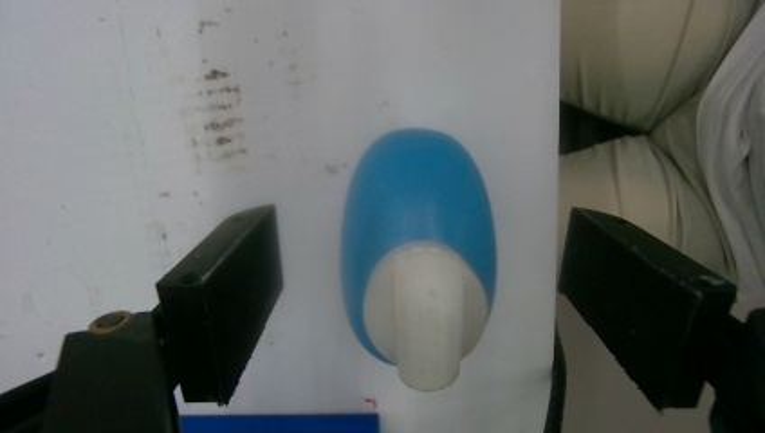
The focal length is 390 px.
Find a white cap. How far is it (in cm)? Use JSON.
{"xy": [426, 304], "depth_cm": 9.5}
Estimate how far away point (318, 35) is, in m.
0.27
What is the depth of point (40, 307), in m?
0.30
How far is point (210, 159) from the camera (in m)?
0.28
